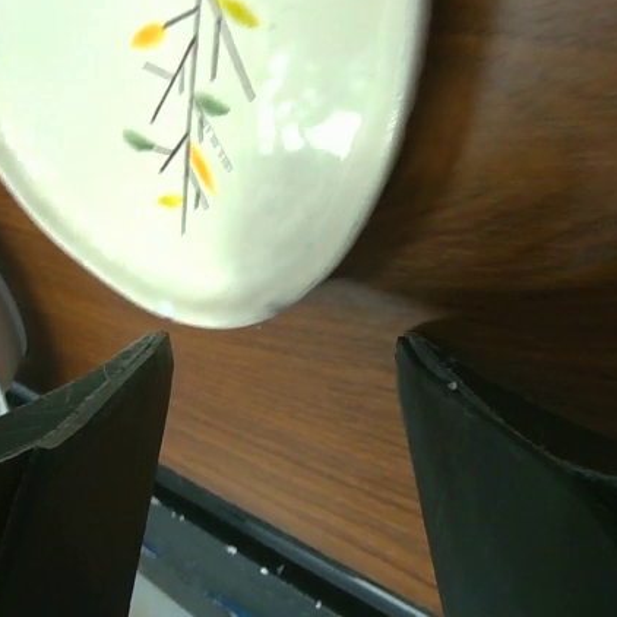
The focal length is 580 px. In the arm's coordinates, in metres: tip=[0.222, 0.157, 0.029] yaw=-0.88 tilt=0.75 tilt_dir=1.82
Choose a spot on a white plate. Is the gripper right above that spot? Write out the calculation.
White plate: at (56, 24)
Where the gripper would land: (328, 307)
Error right in the picture ≈ -0.096 m
Error up in the picture ≈ 0.066 m
Picture right, in the arm's axes = (cos(yaw), sin(yaw)) = (cos(-0.88), sin(-0.88)) = (0.637, -0.771)
Picture up, in the arm's axes = (-sin(yaw), cos(yaw)) = (0.771, 0.637)
Move = error right × picture right + error up × picture up = -0.096 × (0.637, -0.771) + 0.066 × (0.771, 0.637) = (-0.010, 0.116) m
Target = tip + move = (0.222, 0.157) + (-0.010, 0.116) = (0.212, 0.273) m
Length of the move = √((-0.010)² + 0.116²) = 0.116 m
Lined up (within 0.02 m)? 0.116 ≥ 0.02, so no
